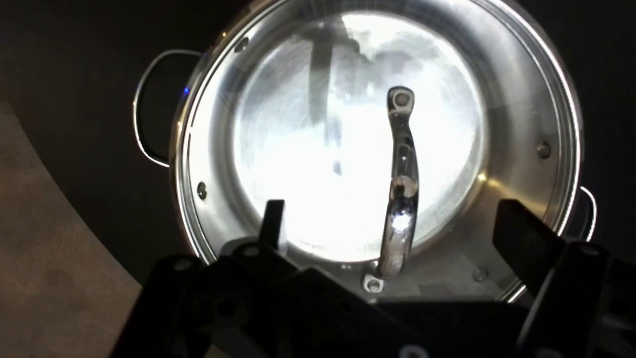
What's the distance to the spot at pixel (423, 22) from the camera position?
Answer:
304 mm
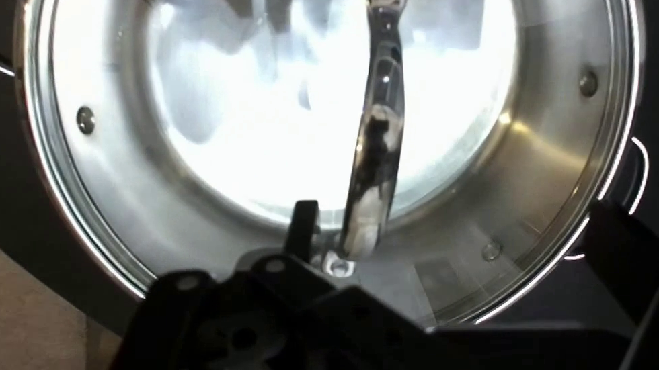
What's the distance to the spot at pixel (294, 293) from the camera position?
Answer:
106 mm
